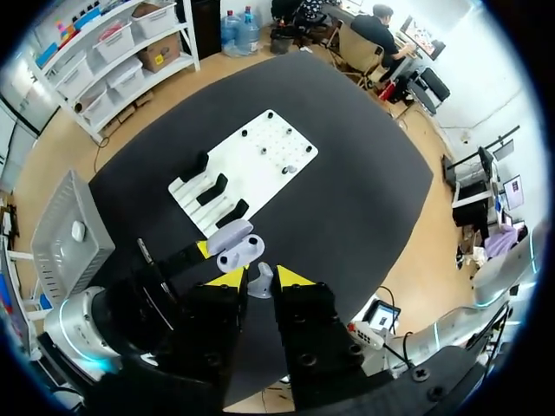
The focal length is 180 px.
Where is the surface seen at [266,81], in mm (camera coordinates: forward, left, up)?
(431, 1, 335)

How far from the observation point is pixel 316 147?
0.398m

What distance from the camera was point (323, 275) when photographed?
1.106ft

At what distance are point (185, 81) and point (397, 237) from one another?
186.4 cm

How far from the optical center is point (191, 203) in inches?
13.01

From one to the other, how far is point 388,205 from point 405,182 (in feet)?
0.388

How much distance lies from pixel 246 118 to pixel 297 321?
0.415 meters

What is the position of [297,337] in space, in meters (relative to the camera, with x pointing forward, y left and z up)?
(0.057, -0.012, -0.054)

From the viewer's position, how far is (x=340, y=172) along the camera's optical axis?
392mm

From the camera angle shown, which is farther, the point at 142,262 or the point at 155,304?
the point at 142,262

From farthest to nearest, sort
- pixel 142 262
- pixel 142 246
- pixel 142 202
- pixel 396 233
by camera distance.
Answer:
1. pixel 396 233
2. pixel 142 202
3. pixel 142 262
4. pixel 142 246

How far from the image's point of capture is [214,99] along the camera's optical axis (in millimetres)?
400

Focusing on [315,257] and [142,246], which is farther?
[315,257]

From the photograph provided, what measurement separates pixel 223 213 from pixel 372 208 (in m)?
0.334

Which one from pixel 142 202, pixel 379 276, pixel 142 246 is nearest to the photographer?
pixel 142 246

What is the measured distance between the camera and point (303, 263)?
13.32 inches

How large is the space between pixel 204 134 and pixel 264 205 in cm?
21.0

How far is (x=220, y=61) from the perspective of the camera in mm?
1387

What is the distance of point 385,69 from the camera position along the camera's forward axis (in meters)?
1.095

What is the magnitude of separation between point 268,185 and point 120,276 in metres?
0.387

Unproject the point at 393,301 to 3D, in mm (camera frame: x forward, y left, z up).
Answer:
(576, -556, -436)

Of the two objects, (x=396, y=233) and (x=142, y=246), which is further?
(x=396, y=233)

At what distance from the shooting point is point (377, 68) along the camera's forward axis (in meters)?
1.070
